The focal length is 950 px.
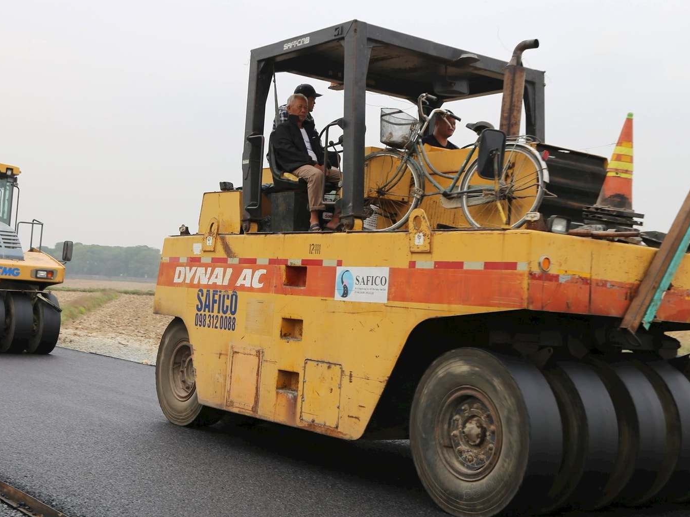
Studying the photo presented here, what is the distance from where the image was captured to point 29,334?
45.3 ft

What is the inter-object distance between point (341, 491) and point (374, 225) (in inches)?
74.2

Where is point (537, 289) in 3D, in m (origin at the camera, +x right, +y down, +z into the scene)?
(0.92, 0.15, 4.55)

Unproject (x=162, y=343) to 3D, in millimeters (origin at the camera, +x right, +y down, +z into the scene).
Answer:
(-1560, 727, 8045)

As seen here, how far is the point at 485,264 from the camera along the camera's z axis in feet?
15.7

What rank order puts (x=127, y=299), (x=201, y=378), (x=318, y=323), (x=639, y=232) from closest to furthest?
(x=639, y=232) < (x=318, y=323) < (x=201, y=378) < (x=127, y=299)

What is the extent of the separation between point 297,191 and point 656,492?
3111 millimetres

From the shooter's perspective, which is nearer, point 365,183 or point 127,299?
point 365,183

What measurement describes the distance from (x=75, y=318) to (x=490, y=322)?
2261cm

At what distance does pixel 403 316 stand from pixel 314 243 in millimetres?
1051

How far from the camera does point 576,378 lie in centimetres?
492

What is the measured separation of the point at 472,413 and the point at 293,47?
10.1ft

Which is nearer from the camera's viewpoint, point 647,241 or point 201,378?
point 647,241

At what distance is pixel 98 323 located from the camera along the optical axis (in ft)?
81.4

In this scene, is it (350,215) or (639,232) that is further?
(350,215)

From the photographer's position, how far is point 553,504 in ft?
15.6

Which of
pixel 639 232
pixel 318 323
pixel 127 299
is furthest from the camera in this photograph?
pixel 127 299

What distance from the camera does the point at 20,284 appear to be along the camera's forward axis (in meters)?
14.3

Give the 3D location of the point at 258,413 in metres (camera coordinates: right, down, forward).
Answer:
(-0.58, 1.05, 6.41)

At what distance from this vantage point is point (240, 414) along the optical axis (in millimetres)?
6735

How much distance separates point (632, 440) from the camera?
16.3ft

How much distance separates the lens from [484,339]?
214 inches

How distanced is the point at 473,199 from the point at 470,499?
6.19 ft
